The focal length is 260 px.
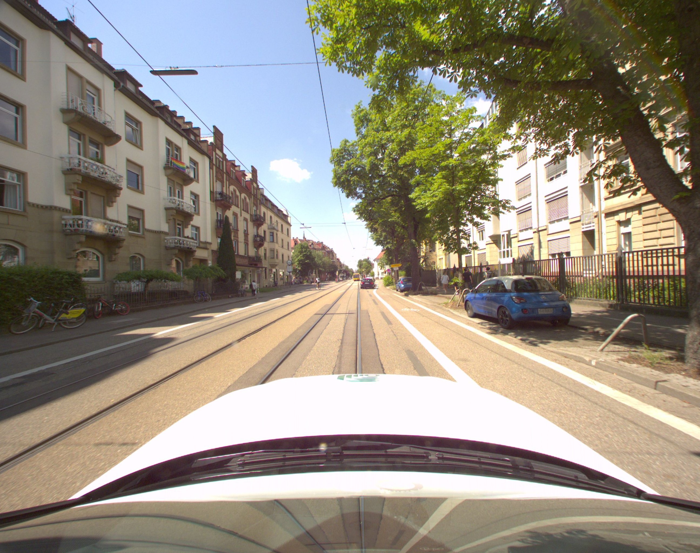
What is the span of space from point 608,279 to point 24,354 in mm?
17461

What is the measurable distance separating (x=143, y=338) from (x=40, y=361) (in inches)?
79.2

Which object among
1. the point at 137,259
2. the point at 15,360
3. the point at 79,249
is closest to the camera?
the point at 15,360

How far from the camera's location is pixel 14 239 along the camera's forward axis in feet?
43.1

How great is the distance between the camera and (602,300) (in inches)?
382

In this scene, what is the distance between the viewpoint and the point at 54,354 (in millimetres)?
6021

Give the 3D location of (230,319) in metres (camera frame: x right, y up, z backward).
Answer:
(-4.97, -1.74, -10.46)

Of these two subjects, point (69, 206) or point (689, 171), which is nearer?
point (689, 171)

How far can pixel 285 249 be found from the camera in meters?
62.1

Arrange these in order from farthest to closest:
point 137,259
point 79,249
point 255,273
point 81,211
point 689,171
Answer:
point 255,273 → point 137,259 → point 81,211 → point 79,249 → point 689,171

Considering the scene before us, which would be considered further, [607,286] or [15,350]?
[607,286]

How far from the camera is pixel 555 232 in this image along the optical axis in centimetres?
1985

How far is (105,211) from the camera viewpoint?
17.6 metres

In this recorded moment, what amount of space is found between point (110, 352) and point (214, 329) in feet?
8.34

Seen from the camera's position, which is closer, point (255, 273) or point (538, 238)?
point (538, 238)

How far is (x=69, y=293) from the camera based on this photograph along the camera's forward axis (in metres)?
9.86

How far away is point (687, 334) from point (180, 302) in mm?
20017

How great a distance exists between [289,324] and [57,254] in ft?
52.4

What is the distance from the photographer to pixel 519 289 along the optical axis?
7.28 meters

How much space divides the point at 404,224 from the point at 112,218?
837 inches

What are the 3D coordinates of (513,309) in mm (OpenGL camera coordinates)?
(4308, -934, -7107)

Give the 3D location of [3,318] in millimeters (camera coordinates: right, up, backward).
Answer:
(-10987, -1344, -8180)

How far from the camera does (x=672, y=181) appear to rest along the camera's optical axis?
379 centimetres
